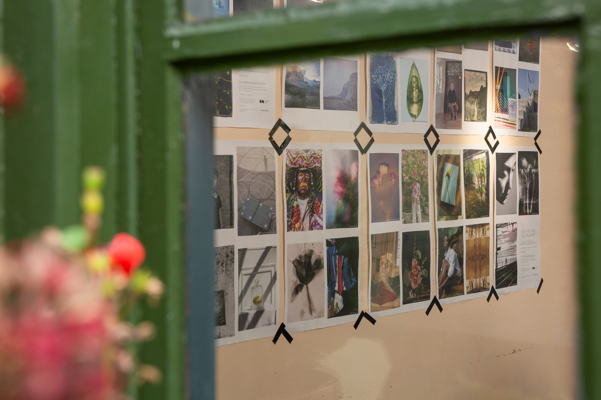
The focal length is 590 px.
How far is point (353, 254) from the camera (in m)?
1.70
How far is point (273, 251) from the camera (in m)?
1.56
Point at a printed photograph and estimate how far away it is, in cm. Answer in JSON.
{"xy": [224, 293], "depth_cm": 147.9}
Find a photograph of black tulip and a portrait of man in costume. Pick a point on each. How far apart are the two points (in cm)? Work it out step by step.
Photograph of black tulip: at (305, 282), depth ≈ 160.5 cm
Portrait of man in costume: at (304, 190), depth ≈ 160.5 cm
Difference across the image ≈ 25.1 cm
Depth difference = 160.5 - 160.5 = 0.0 cm
Total distance = √(difference across the image² + depth difference²) = √(25.1² + 0.0²) = 25.1 cm
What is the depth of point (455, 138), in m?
1.95
